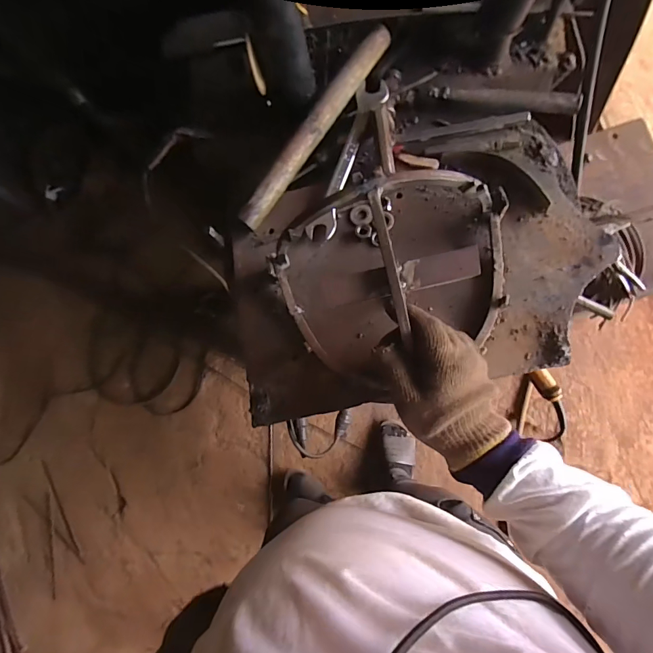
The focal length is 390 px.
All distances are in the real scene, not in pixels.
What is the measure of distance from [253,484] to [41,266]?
110.0cm

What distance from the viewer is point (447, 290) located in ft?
1.455

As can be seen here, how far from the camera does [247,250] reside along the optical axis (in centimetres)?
49.1

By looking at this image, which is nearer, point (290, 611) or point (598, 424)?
point (290, 611)

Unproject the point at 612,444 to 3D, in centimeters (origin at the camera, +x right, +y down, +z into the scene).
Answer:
(80.6, 33.2, 111.3)

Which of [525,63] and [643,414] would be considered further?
[643,414]

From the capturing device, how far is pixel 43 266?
4.713 feet

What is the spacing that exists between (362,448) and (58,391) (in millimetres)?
1070

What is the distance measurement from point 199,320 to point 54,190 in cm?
64.7

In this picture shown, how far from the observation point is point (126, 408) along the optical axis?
132.5 centimetres

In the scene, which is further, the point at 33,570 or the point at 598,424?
the point at 33,570

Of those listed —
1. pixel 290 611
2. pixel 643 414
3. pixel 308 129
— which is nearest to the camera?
pixel 290 611

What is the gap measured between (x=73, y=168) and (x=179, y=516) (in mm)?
1178

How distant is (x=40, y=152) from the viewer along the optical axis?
4.175 feet

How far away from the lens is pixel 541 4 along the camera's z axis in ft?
1.598

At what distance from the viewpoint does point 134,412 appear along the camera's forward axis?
4.351 ft

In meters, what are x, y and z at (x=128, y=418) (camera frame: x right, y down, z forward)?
(-0.663, 0.307, 1.322)

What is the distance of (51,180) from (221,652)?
151.3cm

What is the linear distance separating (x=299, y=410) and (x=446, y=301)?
0.204m

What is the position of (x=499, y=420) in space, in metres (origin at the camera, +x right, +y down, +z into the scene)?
(0.156, 0.085, 0.356)

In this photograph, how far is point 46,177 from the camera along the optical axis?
130.6 centimetres

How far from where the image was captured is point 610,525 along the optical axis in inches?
11.18

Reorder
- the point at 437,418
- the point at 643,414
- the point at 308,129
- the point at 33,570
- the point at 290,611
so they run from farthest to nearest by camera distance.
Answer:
the point at 33,570 → the point at 643,414 → the point at 308,129 → the point at 437,418 → the point at 290,611
